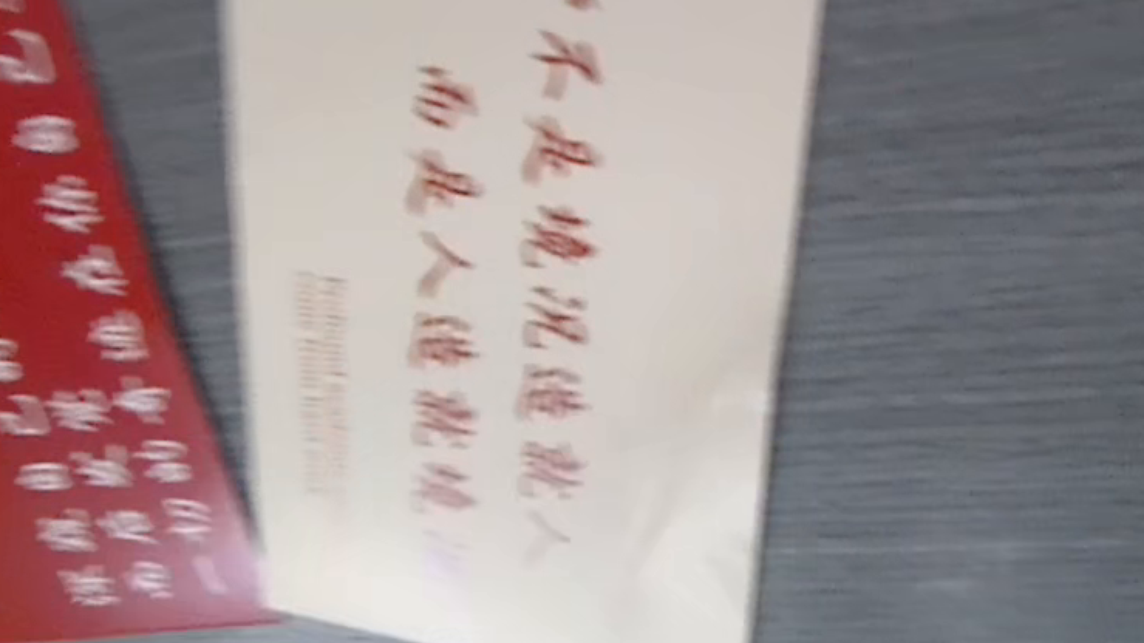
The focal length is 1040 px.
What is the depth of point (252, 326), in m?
0.195
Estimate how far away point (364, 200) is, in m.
0.182
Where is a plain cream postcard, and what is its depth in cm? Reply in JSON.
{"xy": [518, 40], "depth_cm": 16.8}
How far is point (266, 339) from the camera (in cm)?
19.5
